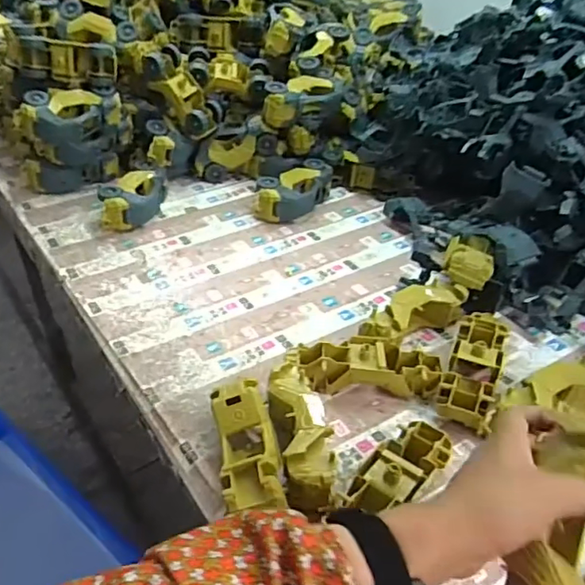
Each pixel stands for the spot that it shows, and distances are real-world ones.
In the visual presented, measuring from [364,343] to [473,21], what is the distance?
644mm

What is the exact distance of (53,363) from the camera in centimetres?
147.0

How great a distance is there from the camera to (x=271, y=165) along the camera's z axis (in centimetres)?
106.5

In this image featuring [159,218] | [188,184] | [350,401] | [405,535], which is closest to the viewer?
[405,535]

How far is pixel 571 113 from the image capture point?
84.5 cm

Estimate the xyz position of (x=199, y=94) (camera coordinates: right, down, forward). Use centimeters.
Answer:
(-16.7, -34.5, 101.7)

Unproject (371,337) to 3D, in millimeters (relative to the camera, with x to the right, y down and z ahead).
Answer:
(91, 55, 665)

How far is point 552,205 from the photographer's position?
81.4 centimetres

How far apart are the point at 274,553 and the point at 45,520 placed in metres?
1.32

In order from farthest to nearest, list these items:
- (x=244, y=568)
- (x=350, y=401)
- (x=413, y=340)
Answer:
(x=413, y=340) > (x=350, y=401) > (x=244, y=568)

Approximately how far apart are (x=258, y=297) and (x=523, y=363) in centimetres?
35.4

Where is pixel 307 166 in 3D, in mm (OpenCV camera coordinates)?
(23, -217, 1014)

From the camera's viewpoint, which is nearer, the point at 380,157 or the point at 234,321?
the point at 234,321

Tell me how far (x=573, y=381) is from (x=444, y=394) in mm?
132

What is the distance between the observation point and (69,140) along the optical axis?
933 millimetres

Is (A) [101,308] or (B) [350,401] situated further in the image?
(A) [101,308]

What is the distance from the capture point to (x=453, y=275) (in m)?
0.75

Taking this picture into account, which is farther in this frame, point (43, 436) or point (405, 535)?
point (43, 436)

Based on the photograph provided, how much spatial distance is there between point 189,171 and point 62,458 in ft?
2.75

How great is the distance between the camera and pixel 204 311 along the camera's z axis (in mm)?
768

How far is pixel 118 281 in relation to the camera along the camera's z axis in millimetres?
813

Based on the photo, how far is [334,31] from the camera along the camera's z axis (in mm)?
1092

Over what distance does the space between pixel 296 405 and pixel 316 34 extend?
30.66 inches
